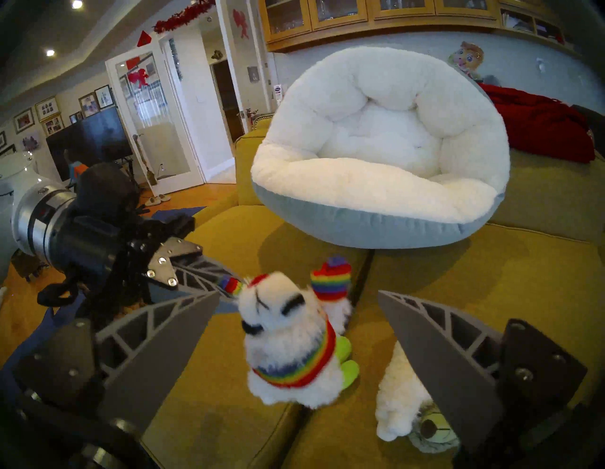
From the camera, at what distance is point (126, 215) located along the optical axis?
0.521ft

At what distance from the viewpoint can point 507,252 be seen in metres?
0.40

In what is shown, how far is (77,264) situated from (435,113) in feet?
1.93

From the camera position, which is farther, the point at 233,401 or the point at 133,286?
the point at 233,401

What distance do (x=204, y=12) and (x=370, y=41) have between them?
180.6 cm

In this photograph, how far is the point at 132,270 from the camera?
0.550 ft

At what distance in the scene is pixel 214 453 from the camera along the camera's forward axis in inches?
9.21

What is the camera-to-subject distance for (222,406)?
0.28 metres

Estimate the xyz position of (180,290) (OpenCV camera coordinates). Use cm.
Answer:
(-8.9, 4.3, 16.7)

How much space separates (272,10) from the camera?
1.52 metres

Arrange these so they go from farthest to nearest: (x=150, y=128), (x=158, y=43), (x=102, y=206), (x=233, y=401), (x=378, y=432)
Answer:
(x=150, y=128) > (x=158, y=43) > (x=233, y=401) > (x=378, y=432) > (x=102, y=206)

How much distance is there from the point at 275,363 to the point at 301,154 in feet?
1.54

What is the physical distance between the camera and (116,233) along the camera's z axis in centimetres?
15.6

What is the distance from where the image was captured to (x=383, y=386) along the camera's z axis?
22.4 cm

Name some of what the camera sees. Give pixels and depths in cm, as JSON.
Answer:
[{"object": "toy", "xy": [288, 348], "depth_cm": 12.3}]

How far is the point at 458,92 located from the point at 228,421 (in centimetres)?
64.0

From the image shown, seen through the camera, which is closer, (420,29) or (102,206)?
(102,206)

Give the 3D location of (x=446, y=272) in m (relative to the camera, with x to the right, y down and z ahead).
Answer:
(0.268, 0.072, 0.395)
